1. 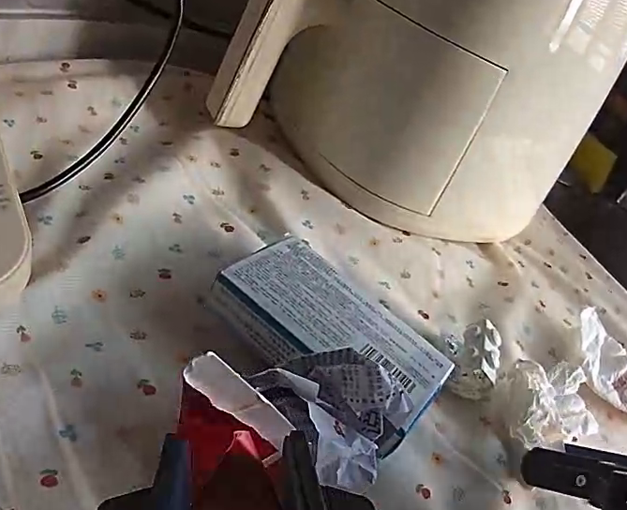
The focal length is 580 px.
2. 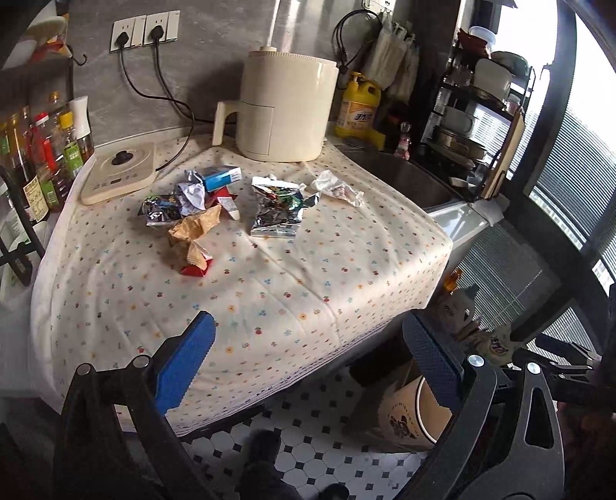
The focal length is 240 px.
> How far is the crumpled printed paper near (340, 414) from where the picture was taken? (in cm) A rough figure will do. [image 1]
18
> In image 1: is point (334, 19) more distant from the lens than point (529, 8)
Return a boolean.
true
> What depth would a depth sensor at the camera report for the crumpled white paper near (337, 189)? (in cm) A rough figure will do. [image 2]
44
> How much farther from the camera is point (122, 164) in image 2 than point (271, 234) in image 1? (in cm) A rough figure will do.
5
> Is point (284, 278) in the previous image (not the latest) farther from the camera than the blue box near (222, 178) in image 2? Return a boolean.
false
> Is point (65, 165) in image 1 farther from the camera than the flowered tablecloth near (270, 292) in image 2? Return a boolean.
true
